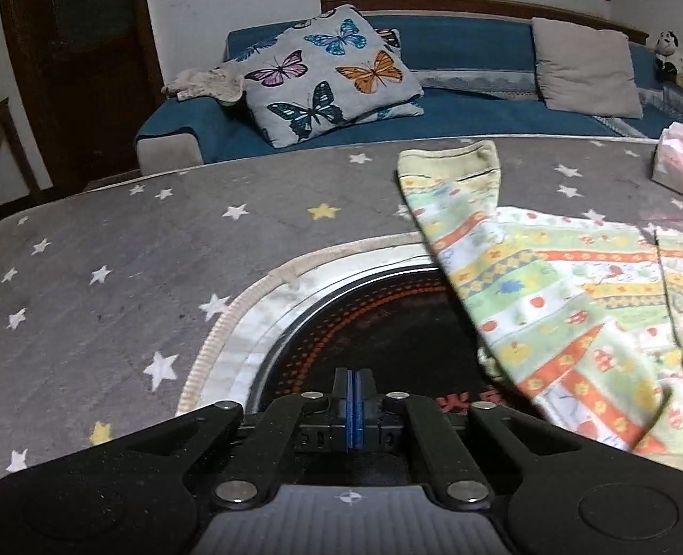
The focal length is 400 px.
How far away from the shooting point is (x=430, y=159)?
0.36m

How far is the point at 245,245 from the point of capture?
31.3 centimetres

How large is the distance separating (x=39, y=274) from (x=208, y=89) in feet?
3.54

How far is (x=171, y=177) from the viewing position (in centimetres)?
42.8

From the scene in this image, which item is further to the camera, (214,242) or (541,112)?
(541,112)

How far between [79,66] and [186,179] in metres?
1.97

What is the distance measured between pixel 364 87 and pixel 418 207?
112.9 centimetres

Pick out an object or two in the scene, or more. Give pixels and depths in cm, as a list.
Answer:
- round dark plate (376, 328): 24.5 cm
- worktop (83, 280): 29.7 cm

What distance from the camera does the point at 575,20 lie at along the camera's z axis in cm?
177.6

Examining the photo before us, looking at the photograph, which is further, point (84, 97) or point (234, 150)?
point (84, 97)

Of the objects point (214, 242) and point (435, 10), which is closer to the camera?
point (214, 242)

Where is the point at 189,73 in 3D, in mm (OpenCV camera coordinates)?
(-580, -777, 1275)

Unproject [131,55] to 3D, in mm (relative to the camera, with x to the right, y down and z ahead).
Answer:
(-1074, -1130, 1565)

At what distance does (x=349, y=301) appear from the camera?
0.26 metres

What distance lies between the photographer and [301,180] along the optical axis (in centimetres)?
38.7

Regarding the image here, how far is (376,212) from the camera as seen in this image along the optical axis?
1.091 feet

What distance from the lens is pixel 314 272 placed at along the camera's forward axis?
11.18 inches

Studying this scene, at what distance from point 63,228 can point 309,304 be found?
329 millimetres
